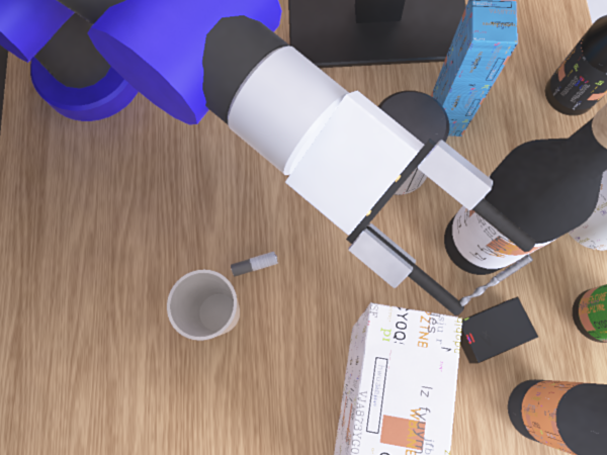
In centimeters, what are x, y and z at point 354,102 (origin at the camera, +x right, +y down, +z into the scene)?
(3.4, -8.3, 34.7)

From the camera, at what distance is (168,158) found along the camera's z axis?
61.5 centimetres

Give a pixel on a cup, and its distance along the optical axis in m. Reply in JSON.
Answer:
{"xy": [202, 305], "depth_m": 0.564}

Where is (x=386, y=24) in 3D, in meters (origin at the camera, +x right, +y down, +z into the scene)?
(0.102, -0.249, 0.638)

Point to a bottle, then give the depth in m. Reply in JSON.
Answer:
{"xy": [543, 189], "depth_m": 0.360}

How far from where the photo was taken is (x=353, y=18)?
0.642m

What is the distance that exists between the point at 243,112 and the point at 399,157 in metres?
0.110

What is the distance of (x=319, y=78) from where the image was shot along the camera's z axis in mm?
355

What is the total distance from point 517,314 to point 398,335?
0.801 ft

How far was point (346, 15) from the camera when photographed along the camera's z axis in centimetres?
64.4

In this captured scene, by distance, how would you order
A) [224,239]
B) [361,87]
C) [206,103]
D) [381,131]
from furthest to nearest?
1. [361,87]
2. [224,239]
3. [206,103]
4. [381,131]

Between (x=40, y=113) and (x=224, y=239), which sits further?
(x=40, y=113)

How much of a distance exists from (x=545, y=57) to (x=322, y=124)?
16.50 inches

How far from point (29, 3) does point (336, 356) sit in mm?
441

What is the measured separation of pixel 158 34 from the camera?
0.338 m

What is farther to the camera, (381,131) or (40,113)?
(40,113)

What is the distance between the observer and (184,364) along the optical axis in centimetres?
55.3

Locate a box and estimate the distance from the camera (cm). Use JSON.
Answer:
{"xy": [496, 331], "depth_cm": 51.4}

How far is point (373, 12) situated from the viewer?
2.040ft

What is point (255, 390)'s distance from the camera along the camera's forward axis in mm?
543
